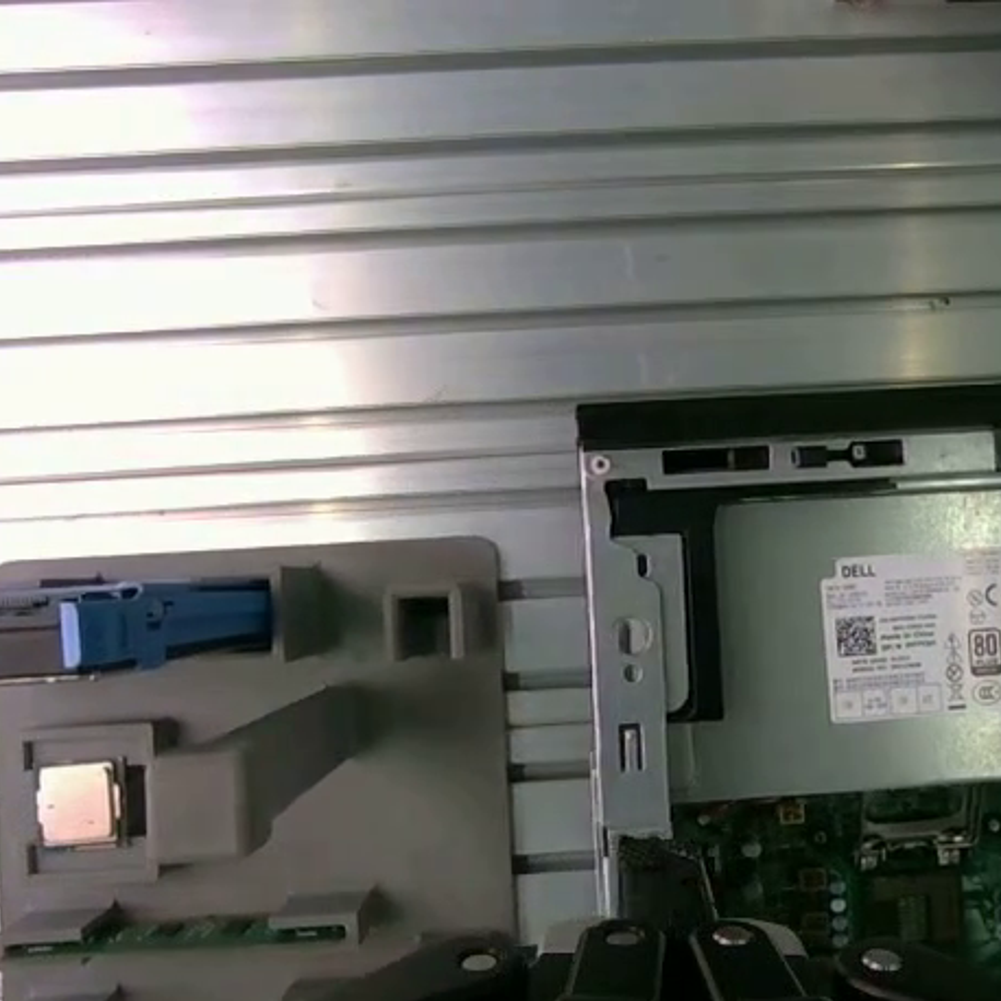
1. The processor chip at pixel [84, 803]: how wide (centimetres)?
3.3 centimetres
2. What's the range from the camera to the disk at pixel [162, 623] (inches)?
9.9 inches
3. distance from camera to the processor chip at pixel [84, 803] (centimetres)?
35.1 centimetres
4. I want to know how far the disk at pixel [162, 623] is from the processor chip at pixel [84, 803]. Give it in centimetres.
15.6 centimetres
